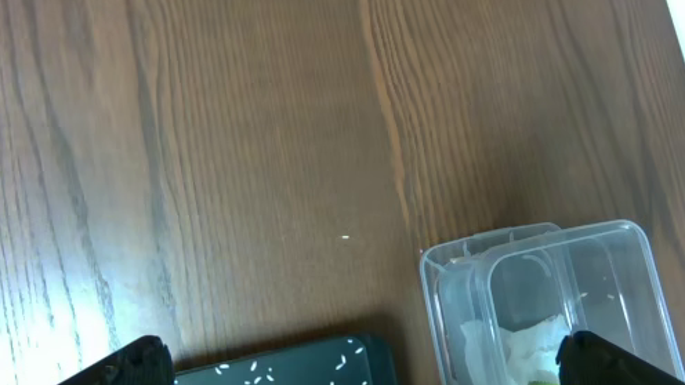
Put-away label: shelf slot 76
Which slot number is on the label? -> Slot 76
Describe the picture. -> A wooden table seen from above holds a dark object with small white grains on it and clear plastic containers with something white inside, with black gripper fingers at the bottom edge.
Work out which of the spot at (430, 58) and the spot at (370, 381) is closer to the camera. Answer in JSON. -> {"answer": "spot at (370, 381)"}
Need depth of the black tray at (380, 363) from the camera. Report lengths in inches. Answer in JSON. -> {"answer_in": 14.2}
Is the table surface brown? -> Yes, the table surface is brown with a wood grain.
Find the depth of the spot at (341, 273). Report lengths in inches. Answer in JSON. -> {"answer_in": 14.7}
What's the z-distance of the spot at (645, 378) from the camera, in inches? Answer in JSON. -> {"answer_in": 2.7}
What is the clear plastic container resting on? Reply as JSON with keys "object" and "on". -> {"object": "clear plastic container", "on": "wooden table"}
